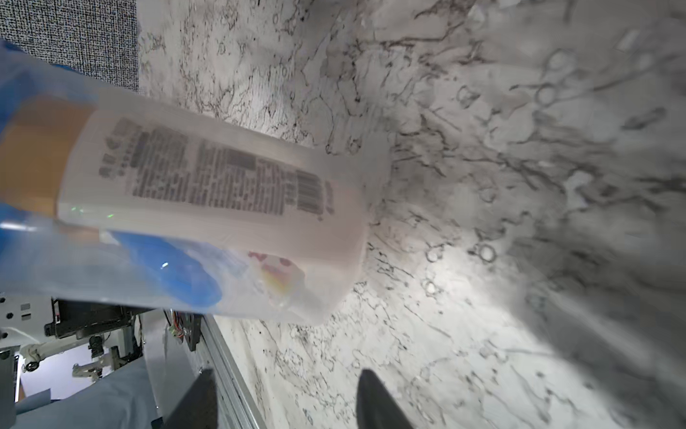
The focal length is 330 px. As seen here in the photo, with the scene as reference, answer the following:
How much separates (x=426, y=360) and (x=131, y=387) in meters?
1.262

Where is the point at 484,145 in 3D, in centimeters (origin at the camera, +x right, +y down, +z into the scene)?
(4.4, -2.1, 11.5)

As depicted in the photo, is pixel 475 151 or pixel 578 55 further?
pixel 475 151

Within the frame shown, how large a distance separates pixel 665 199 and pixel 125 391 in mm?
1344

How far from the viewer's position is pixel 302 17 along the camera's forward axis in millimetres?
172

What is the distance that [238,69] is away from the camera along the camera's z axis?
23.4 centimetres

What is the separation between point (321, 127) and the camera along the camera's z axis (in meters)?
0.172

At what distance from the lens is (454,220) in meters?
0.125

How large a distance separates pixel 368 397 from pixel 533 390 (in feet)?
0.198

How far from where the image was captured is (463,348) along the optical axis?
129mm

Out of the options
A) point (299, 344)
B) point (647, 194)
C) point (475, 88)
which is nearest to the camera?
point (647, 194)

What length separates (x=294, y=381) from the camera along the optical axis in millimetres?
224

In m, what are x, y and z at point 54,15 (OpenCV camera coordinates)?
(-0.473, -0.305, 0.451)

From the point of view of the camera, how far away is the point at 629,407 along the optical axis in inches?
3.88

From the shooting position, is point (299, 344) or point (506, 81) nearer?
point (506, 81)

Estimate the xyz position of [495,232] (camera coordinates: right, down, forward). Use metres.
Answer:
(0.048, 0.005, 0.116)

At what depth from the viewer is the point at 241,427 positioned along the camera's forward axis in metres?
0.311

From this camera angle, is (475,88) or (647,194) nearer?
(647,194)

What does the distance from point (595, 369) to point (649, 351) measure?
1.3cm

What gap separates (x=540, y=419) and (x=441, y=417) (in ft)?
0.124

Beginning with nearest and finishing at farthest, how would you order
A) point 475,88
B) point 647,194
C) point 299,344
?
point 647,194 < point 475,88 < point 299,344

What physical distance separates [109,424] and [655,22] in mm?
1312

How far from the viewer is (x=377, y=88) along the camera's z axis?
0.468ft
